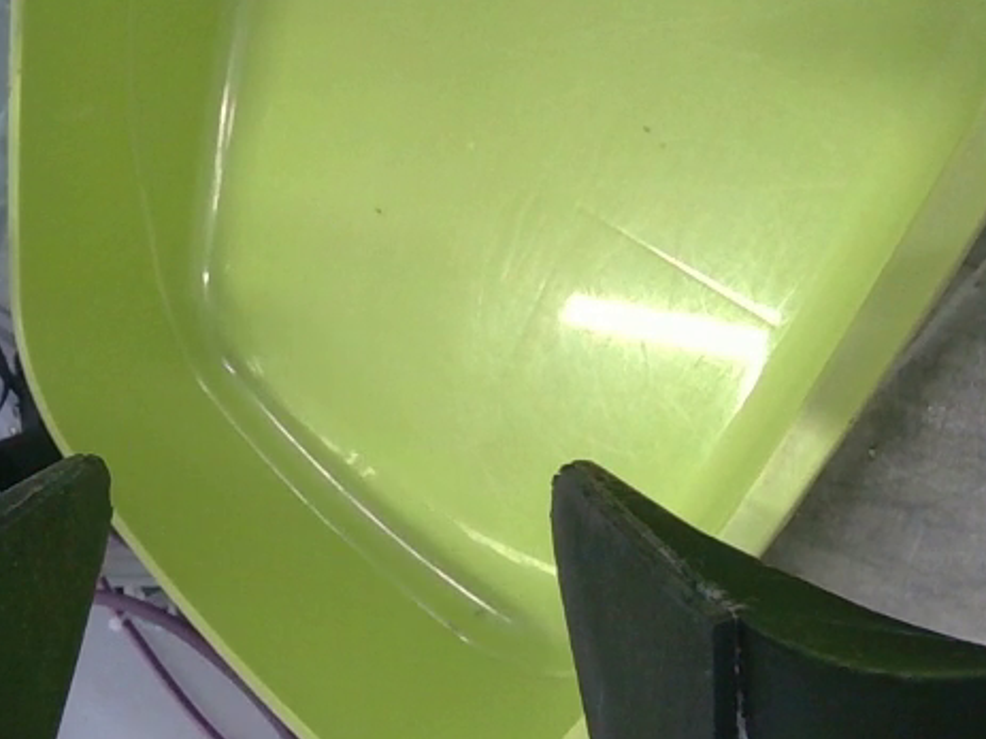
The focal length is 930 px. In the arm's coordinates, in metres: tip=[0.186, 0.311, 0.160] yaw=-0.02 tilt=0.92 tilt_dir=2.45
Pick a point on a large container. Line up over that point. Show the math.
Large container: at (520, 141)
Where the gripper would land: (745, 297)
Gap right in the image ≈ -0.074 m
Gap up in the image ≈ 0.035 m
Image right, in the arm's axes = (cos(yaw), sin(yaw)) = (cos(-0.02), sin(-0.02)) = (1.000, -0.020)
Image up, in the arm's axes = (-sin(yaw), cos(yaw)) = (0.020, 1.000)
Move = gap right * image right + gap up * image up = -0.074 * (1.000, -0.020) + 0.035 * (0.020, 1.000) = (-0.073, 0.036) m
Target = tip + move = (0.186, 0.311) + (-0.073, 0.036) = (0.113, 0.347) m
Distance to move = sqrt((-0.073)^2 + 0.036^2) = 0.081 m
Lined up to begin with (within 0.02 m)? 0.081 >= 0.02, so no
